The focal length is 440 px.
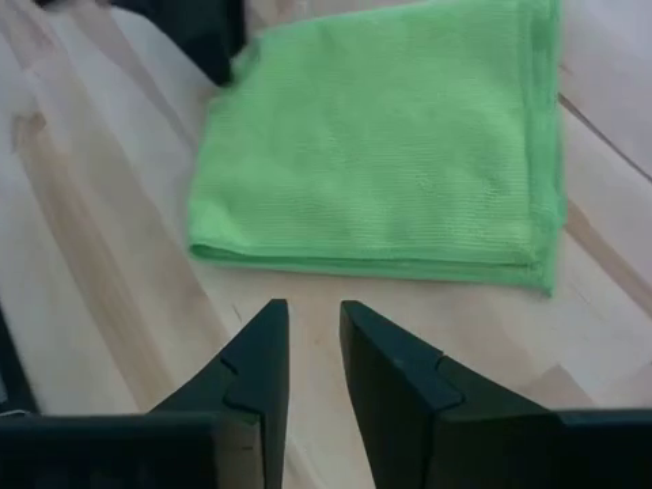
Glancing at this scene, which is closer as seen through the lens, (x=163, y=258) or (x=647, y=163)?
(x=647, y=163)

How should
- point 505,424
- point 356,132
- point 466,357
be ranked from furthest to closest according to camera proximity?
1. point 356,132
2. point 466,357
3. point 505,424

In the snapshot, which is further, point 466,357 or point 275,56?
point 275,56

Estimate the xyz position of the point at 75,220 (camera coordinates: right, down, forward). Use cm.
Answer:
(-18.1, -1.7, 30.1)

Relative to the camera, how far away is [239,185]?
278mm

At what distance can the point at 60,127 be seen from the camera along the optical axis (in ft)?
1.056

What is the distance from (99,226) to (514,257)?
26.3 centimetres

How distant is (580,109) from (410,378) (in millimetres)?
232

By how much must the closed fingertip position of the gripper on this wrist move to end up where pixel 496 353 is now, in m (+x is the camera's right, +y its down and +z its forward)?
(0.086, 0.037, 0.122)

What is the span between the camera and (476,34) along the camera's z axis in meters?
0.265

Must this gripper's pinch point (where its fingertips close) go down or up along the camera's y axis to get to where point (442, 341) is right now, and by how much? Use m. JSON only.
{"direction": "down", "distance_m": 0.032}

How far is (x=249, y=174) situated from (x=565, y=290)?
187 millimetres

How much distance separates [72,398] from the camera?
0.274m

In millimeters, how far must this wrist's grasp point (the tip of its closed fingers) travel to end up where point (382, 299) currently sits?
142

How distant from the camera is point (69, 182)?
0.309 metres

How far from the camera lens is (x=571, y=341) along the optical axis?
0.226 meters

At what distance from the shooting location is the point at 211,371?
66 mm

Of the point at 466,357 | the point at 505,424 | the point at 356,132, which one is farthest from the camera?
the point at 356,132

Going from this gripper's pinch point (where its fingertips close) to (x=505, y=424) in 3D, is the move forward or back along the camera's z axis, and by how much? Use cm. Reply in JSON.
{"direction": "back", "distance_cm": 6.2}

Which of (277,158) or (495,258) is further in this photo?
(277,158)

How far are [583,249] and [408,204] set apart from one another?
0.089m

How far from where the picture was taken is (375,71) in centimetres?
27.3

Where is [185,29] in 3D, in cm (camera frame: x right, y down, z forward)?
(-7.5, -11.5, 22.8)

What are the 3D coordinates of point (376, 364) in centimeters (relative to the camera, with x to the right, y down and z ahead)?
(0.9, 2.2, 8.3)

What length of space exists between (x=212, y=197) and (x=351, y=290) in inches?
4.20

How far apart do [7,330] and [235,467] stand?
344mm

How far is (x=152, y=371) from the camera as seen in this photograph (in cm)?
26.6
